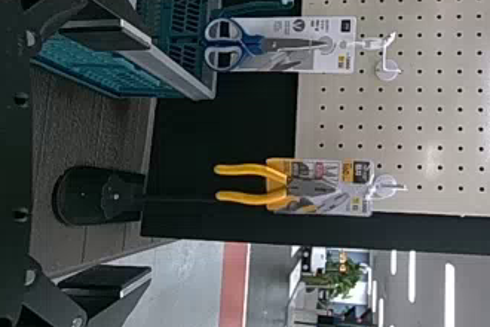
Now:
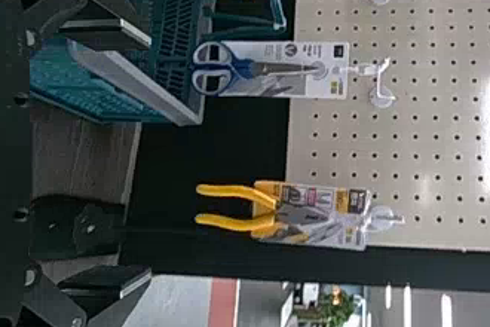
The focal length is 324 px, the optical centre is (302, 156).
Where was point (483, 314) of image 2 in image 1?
[485, 280]
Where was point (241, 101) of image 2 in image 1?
[251, 77]
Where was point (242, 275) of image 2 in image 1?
[253, 240]
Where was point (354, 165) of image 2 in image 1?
[360, 137]
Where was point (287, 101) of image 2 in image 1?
[295, 76]
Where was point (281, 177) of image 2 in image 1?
[290, 150]
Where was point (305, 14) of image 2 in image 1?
out of view
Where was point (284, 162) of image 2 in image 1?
[293, 135]
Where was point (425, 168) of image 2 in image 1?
[428, 139]
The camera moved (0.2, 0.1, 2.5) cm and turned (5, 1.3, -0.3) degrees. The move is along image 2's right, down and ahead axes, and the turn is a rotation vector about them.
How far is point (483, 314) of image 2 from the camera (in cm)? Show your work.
Match in image 1: (485, 280)
Lens distortion: small
Corrected for the turn = (485, 280) rotated by (-5, -1.3, 0.3) degrees = (481, 313)
Shift in x = 481 - 483 = -2 px, too small to triangulate
Depth ~ 239.3 cm
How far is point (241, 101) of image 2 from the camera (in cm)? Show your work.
Match in image 1: (251, 77)
Lens distortion: small
Corrected for the turn = (251, 77) rotated by (-5, -1.3, 0.3) degrees = (245, 106)
Shift in y = 106 - 101 = 5 px, too small to triangulate
Depth ~ 52.5 cm
